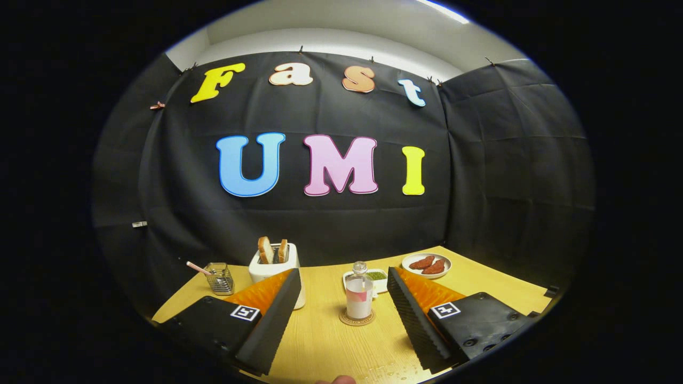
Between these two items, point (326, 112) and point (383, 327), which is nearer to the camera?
point (383, 327)

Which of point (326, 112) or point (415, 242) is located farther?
point (415, 242)

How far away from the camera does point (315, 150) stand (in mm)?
698

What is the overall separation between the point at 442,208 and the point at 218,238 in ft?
4.020

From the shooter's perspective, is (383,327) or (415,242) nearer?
(383,327)

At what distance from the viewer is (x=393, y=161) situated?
830 millimetres

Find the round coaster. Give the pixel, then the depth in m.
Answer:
[356,322], 0.314 m

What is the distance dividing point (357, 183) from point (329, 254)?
1.276 feet

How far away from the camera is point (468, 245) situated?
88.3cm

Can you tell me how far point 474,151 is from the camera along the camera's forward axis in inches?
33.24

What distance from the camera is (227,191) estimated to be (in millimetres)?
594

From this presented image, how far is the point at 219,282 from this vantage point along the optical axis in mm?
350

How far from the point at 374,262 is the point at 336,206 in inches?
12.41

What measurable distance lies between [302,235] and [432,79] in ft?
5.298

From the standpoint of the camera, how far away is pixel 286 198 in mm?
678

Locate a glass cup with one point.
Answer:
(220, 278)

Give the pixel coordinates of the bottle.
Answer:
(359,298)

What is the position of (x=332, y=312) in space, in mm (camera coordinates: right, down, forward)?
(-35, 340, 362)

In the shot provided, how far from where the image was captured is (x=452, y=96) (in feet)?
2.966

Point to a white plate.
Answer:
(426, 264)

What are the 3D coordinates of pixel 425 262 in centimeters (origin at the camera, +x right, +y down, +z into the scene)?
(30.7, 27.9, 58.4)

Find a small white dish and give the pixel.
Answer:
[376,277]

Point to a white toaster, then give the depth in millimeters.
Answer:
(270, 266), 350 millimeters
